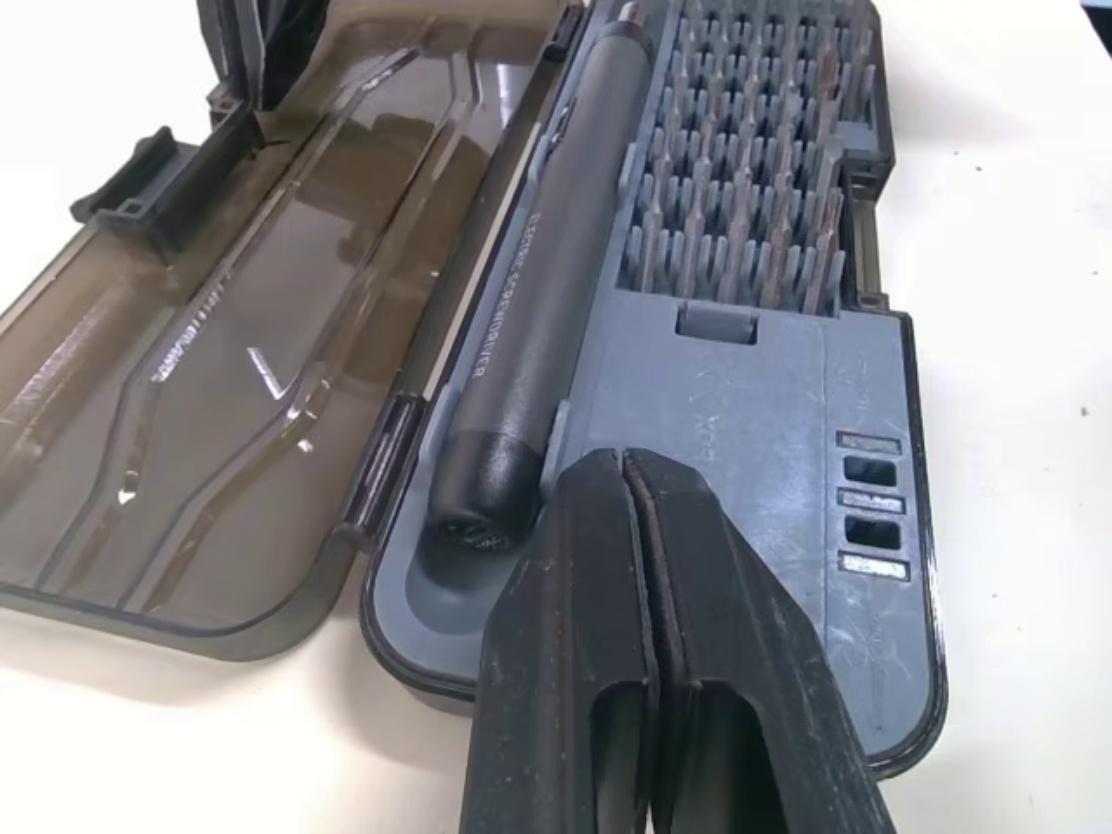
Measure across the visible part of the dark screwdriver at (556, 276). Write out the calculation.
Real size ≈ 1.6 cm
Edges: (512, 264), (595, 287)
Size in the image = sqrt((595 - 512)^2 + (287 - 264)^2) = 86 px
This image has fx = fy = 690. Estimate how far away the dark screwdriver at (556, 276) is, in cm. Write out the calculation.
Depth = focal length * real size / size in the image = 690 * 1.6 / 86 = 12.8 cm
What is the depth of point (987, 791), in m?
0.098
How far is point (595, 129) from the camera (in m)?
0.149
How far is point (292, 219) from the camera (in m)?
0.167
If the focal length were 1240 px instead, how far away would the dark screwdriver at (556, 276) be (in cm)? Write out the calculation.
Depth = focal length * real size / size in the image = 1240 * 1.6 / 86 = 23.1 cm
